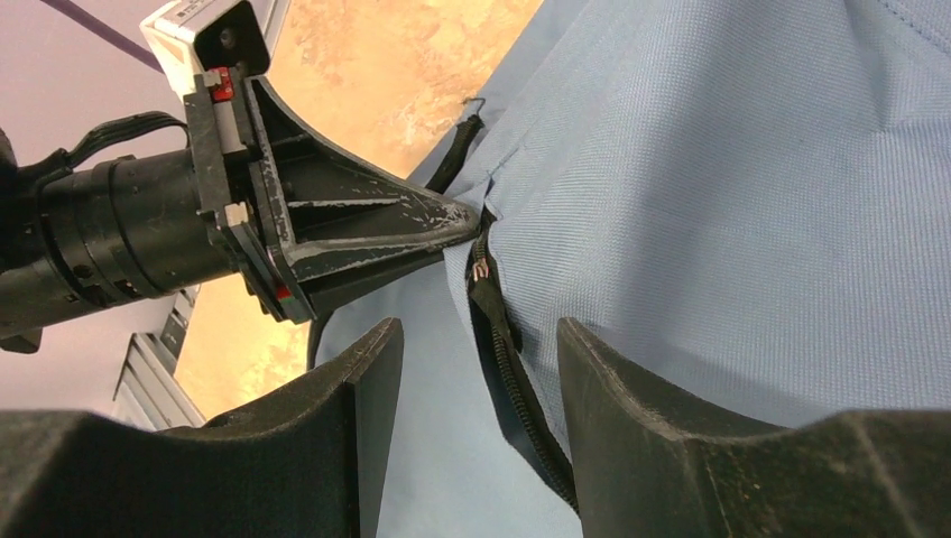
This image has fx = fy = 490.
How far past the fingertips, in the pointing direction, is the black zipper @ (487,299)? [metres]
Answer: 0.022 metres
